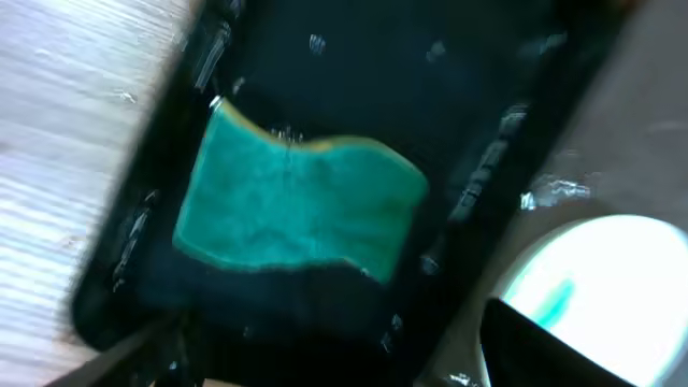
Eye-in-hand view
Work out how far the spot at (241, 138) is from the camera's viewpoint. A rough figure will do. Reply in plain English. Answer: 16 cm.
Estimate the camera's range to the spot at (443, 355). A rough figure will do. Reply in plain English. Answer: I'd estimate 26 cm.
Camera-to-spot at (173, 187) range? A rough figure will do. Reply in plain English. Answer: I'd say 18 cm.
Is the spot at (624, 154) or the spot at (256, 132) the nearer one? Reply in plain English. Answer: The nearer one is the spot at (256, 132).
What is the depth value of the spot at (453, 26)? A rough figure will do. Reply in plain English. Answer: About 20 cm.
